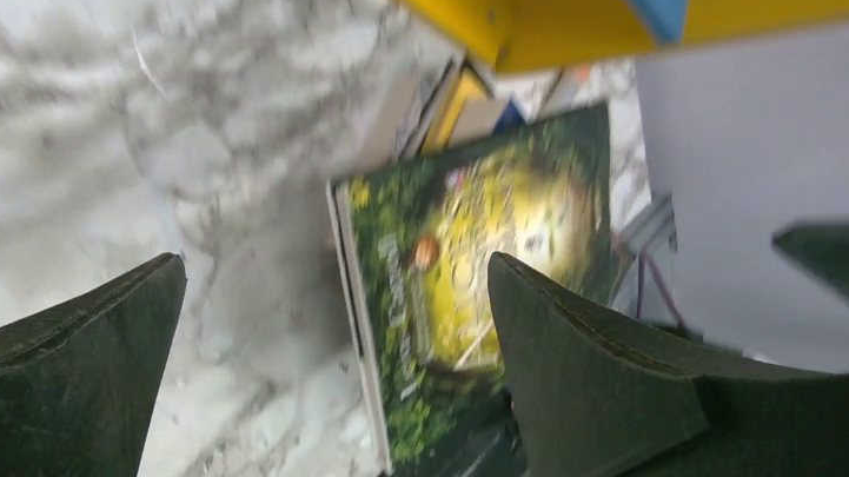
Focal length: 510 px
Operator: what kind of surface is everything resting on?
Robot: a white and grey marble-patterned surface
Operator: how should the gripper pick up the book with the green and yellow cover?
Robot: grip it firmly across its thickness near an edge and lift it slowly so the cover doesn't bend or slip.
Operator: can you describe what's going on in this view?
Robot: two dark gripper fingers reach in from the bottom of the view, near a book with a dark green and yellow illustrated cover. more items are crowded behind it, including something bright yellow at the top. there's a plain grey area off to the right, and the picture is a bit blurry.
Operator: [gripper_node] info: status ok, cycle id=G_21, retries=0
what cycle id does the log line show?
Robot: G_21
Operator: How far away along the pointing direction is the green book @ (468, 265) from the gripper fingertips?
Robot: Moving straight along its axis, the tool tip reaches the level of the green book @ (468, 265) after 0.064 m.
Operator: how far left or right do the fingers have to go to be in line with the green book @ (468, 265)
Robot: The lateral shift required before the jaws line up with the green book @ (468, 265) is 0.065 m right.
